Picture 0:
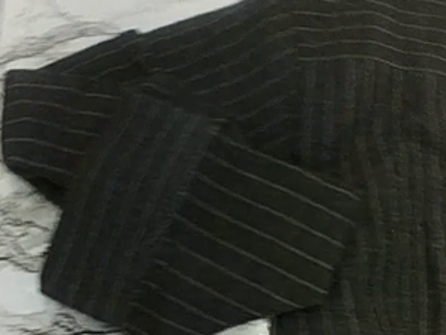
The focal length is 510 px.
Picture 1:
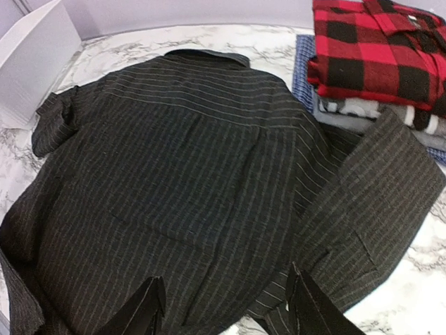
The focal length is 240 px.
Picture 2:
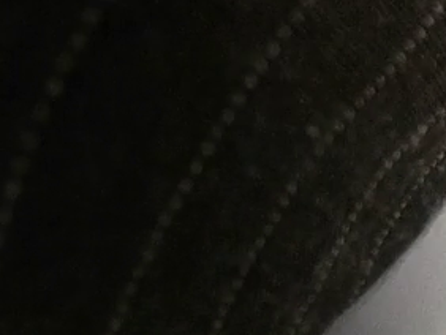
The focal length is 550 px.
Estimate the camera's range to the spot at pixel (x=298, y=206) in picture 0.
About 23.2 cm.
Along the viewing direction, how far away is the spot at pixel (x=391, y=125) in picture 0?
About 27.5 cm.
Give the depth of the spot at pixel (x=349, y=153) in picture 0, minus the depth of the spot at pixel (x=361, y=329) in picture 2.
18.0 cm.
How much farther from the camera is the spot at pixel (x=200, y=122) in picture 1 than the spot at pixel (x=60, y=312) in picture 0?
8.9 cm.
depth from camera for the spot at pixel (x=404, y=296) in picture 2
About 8.5 cm.
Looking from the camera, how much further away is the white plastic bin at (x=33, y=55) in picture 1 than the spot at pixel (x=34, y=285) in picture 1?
About 13.4 cm.
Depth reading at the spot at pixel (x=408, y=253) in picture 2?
About 8.6 cm.
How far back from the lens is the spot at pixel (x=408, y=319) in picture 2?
About 8.4 cm.
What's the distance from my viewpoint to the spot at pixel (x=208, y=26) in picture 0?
About 30.4 cm.
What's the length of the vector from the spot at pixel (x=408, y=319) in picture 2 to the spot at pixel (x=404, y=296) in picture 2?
About 0.4 cm.
